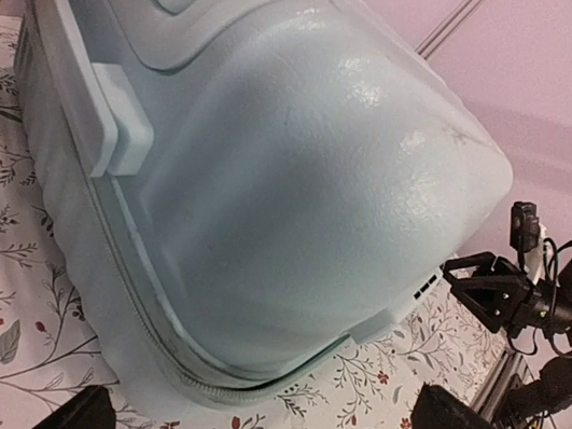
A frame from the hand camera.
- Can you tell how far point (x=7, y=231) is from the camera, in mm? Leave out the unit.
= 224
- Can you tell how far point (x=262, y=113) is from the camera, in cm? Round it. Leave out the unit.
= 9
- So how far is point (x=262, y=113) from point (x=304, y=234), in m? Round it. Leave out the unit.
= 0.03
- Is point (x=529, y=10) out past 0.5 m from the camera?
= yes
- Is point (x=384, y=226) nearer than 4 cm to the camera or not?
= no
